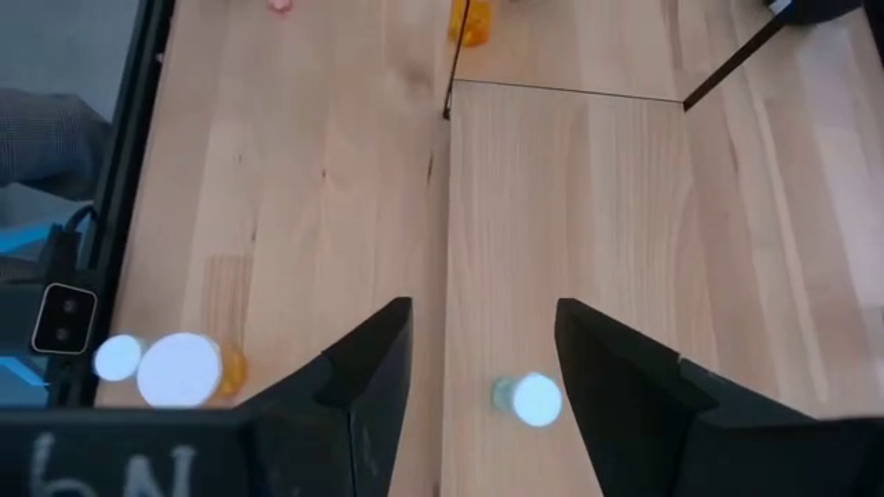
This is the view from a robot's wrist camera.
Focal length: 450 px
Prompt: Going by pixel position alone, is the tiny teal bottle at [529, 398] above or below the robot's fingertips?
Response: Below.

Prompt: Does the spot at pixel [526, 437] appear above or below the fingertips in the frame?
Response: Below.

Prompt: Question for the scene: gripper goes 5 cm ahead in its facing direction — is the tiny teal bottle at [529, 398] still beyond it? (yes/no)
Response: Yes.

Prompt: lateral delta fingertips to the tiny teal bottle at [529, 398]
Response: 0.036 m to the right.

